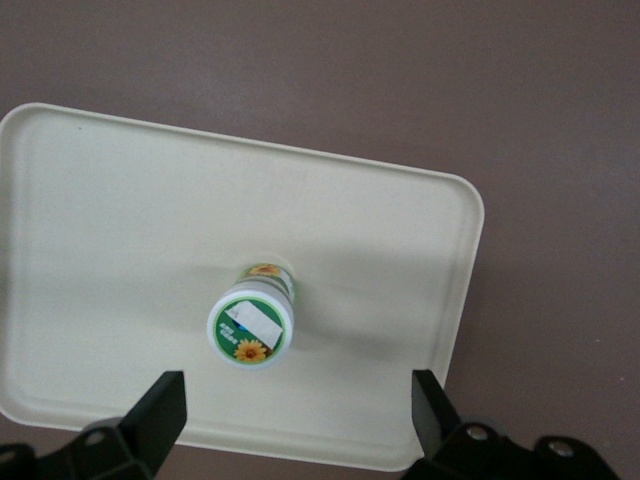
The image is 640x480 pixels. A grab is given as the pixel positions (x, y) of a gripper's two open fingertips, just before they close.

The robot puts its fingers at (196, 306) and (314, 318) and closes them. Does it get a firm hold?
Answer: Yes

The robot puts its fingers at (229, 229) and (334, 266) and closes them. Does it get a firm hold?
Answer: No

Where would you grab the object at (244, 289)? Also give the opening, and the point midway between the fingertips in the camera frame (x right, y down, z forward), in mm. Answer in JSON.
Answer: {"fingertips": [[205, 294], [305, 332]], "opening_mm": 76, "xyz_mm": [-49, 52, 274]}

